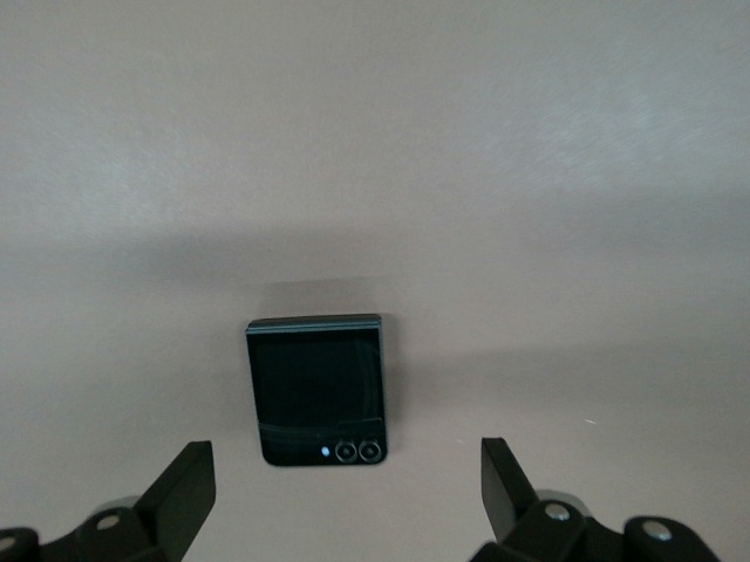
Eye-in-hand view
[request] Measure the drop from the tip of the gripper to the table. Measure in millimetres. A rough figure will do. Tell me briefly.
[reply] The tool tip's height over the table is 86 mm.
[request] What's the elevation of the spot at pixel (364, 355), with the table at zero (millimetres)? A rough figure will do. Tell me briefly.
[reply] Measured up from the table, the spot at pixel (364, 355) is at 16 mm.
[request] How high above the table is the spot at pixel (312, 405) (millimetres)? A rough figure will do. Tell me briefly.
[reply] The spot at pixel (312, 405) is 16 mm above the table.
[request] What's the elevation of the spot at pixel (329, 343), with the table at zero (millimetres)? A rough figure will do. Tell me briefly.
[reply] The spot at pixel (329, 343) is 17 mm above the table.
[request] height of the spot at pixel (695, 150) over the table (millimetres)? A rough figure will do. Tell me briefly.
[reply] The spot at pixel (695, 150) is 0 mm above the table.
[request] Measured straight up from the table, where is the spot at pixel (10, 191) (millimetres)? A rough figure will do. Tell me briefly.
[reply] The spot at pixel (10, 191) is 0 mm above the table.
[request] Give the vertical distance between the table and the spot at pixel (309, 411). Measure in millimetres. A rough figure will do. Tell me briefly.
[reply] Measured up from the table, the spot at pixel (309, 411) is at 16 mm.
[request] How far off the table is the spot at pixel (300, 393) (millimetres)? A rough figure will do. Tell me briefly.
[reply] The spot at pixel (300, 393) is 17 mm above the table.
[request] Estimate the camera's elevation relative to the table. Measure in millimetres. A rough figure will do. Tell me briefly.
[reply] The lens's height over the table is 234 mm.
